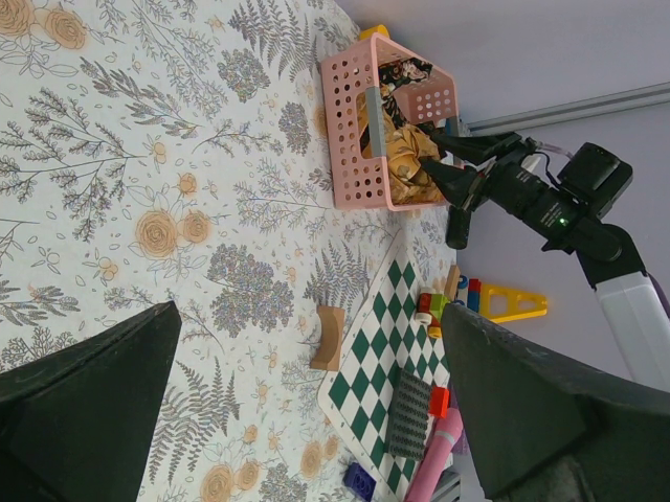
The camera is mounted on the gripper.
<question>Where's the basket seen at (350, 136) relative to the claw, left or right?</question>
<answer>right</answer>
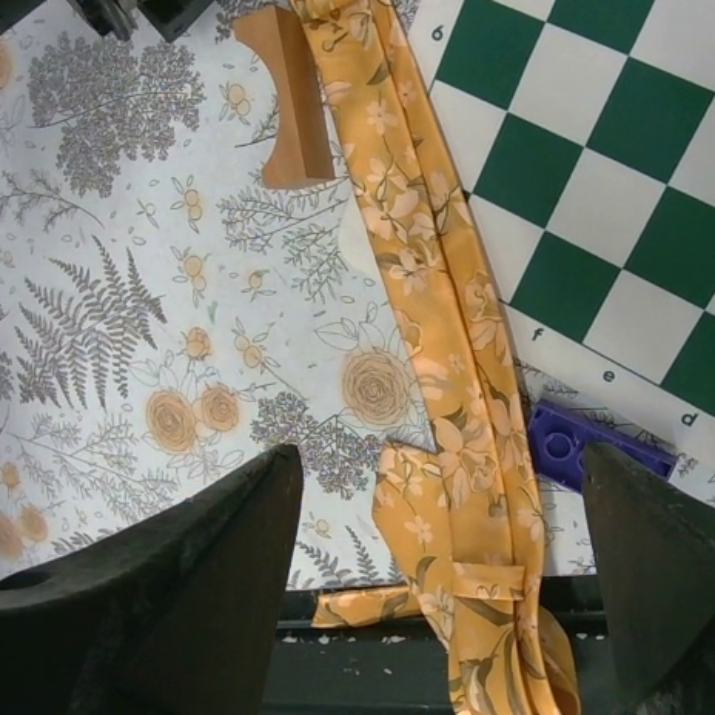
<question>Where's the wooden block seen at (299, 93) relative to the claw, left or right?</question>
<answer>left</answer>
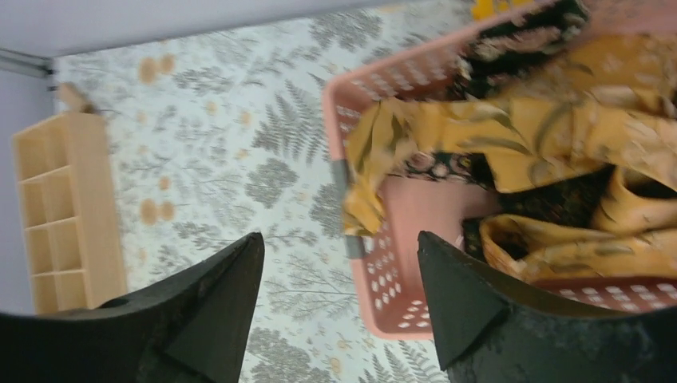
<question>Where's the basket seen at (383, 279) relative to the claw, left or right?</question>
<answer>right</answer>
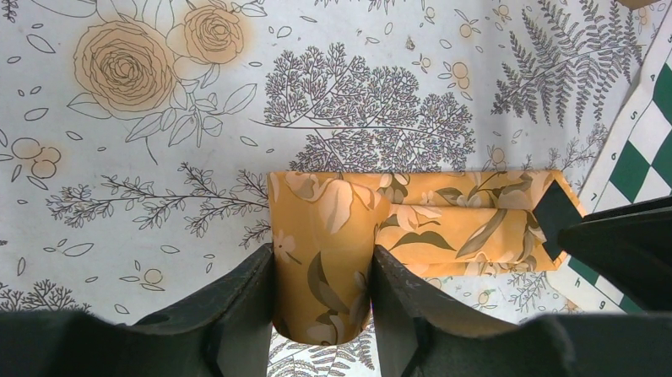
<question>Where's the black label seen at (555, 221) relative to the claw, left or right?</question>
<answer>right</answer>
